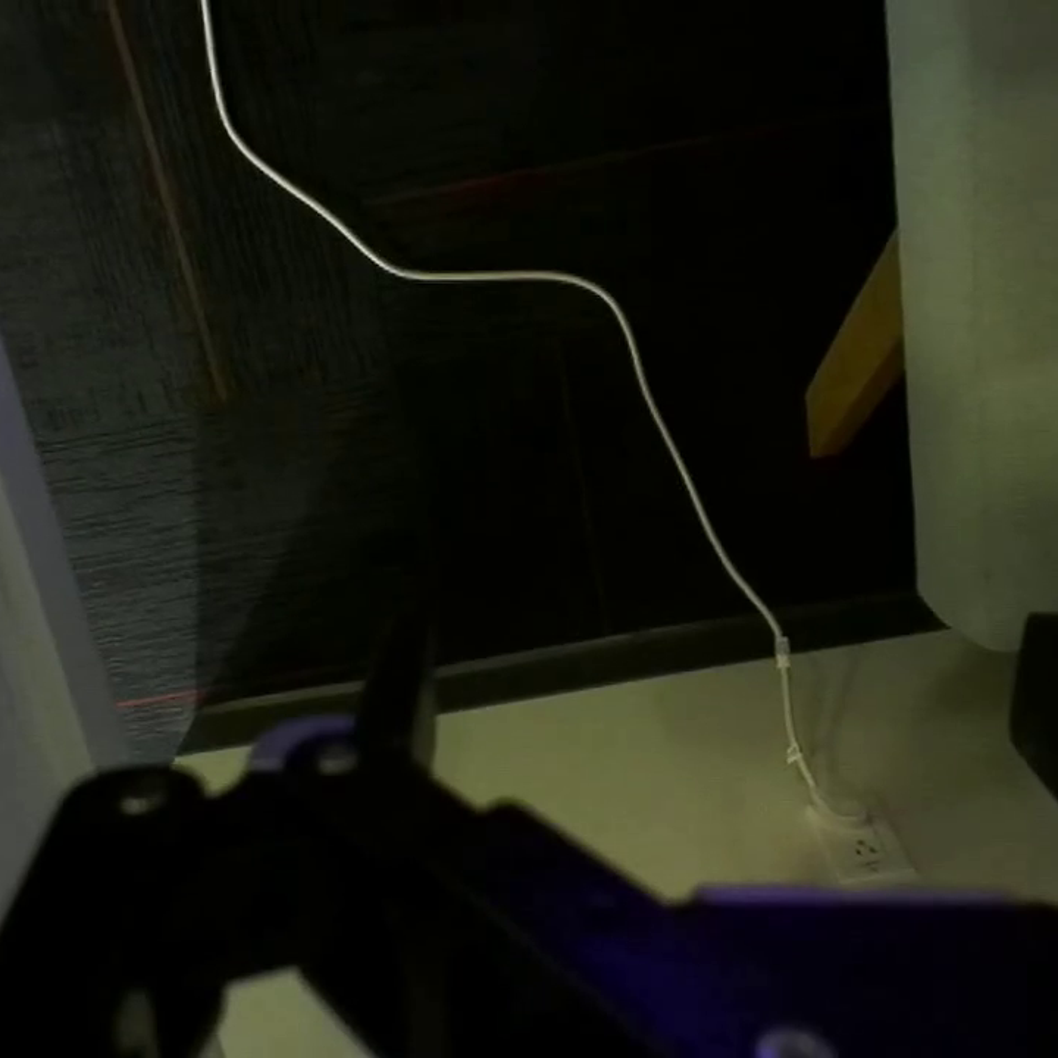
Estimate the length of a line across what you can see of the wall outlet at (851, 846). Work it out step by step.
True size: about 7.1 cm
Edge pixels: (826, 857), (892, 829)
Size in pixels = sqrt((892 - 826)^2 + (857 - 829)^2) = 72 px
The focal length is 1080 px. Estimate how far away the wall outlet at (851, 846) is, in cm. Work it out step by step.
Distance = focal length * true size / size in pixels = 1080 * 7.1 / 72 = 106.5 cm
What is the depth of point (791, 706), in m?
1.248
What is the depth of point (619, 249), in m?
1.256
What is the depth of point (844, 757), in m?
1.143
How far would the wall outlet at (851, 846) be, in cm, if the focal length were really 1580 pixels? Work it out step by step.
Distance = focal length * true size / size in pixels = 1580 * 7.1 / 72 = 155.8 cm
